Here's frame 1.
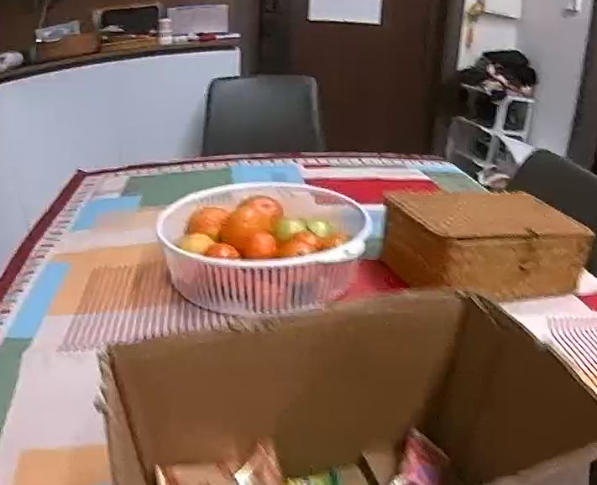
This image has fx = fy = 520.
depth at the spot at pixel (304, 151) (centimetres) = 172
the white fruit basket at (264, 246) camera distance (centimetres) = 56
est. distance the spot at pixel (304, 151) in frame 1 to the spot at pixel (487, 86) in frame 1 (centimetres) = 93
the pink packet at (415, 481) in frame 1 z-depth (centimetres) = 32
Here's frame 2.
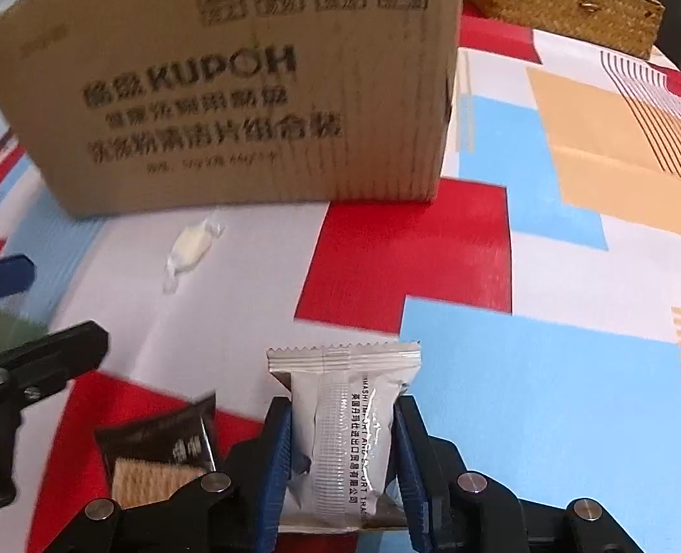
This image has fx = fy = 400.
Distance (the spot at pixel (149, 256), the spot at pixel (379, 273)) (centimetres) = 13
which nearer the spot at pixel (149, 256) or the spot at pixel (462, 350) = spot at pixel (462, 350)
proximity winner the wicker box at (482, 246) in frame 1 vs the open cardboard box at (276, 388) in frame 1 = open cardboard box
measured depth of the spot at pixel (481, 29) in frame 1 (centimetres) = 221
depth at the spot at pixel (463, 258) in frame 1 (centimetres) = 56
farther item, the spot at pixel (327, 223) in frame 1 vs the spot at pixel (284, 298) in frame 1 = spot at pixel (327, 223) in frame 1
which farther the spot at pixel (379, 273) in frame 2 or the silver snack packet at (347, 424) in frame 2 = spot at pixel (379, 273) in frame 2
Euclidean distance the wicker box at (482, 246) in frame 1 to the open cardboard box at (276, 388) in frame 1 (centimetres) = 35
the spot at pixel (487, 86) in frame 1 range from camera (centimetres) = 206
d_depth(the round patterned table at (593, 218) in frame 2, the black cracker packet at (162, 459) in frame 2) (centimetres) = 7
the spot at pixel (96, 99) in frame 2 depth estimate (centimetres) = 15
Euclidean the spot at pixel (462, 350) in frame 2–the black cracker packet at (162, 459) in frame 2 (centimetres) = 13
